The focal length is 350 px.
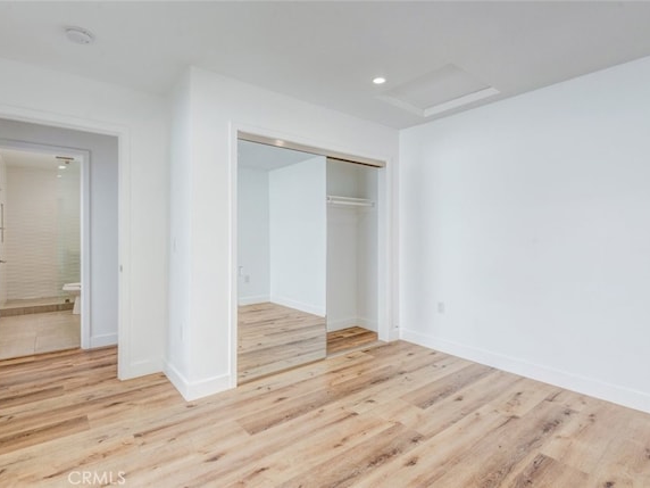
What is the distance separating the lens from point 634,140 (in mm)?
2559

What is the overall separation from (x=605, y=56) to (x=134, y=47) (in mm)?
3309

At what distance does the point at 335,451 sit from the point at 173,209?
231cm

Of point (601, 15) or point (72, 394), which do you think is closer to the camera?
point (601, 15)

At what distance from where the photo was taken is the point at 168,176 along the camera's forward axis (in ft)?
10.7

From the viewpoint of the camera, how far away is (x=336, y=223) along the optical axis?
4.42 meters

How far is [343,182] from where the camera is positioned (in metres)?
4.22

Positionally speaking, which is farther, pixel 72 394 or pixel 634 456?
pixel 72 394

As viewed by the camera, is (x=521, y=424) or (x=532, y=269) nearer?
(x=521, y=424)

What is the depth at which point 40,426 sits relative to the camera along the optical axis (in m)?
2.36

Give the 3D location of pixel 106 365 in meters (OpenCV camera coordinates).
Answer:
(-2.10, 1.17, 3.47)

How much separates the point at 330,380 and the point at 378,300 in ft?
4.73

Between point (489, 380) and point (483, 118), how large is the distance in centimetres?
247

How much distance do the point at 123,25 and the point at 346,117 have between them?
211cm

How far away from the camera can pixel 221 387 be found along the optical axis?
2.87 meters

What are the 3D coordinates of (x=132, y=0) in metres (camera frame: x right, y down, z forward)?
(-1.05, -1.33, 1.97)

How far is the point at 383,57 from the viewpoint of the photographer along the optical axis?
2.58m

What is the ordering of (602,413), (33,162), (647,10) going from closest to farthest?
(647,10), (602,413), (33,162)

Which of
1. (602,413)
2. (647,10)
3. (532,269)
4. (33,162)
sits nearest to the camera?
(647,10)

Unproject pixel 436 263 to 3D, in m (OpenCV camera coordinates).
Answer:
(1.24, 0.21, 3.89)

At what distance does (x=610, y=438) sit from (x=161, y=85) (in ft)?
13.8

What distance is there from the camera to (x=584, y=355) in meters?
2.81

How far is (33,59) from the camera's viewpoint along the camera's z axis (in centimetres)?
265
